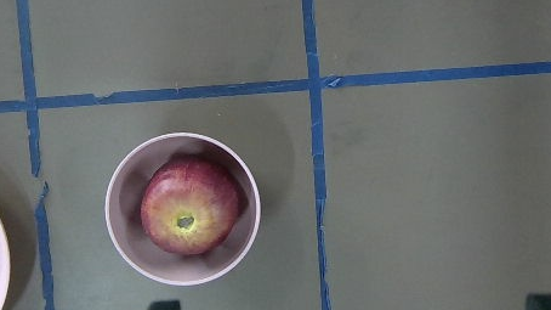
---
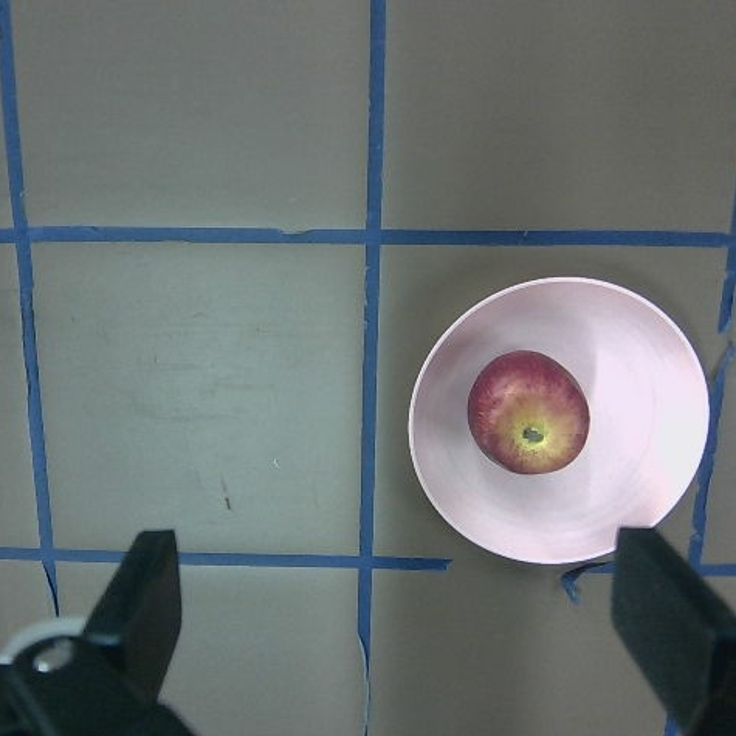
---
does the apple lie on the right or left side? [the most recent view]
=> right
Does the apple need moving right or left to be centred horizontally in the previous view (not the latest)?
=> right
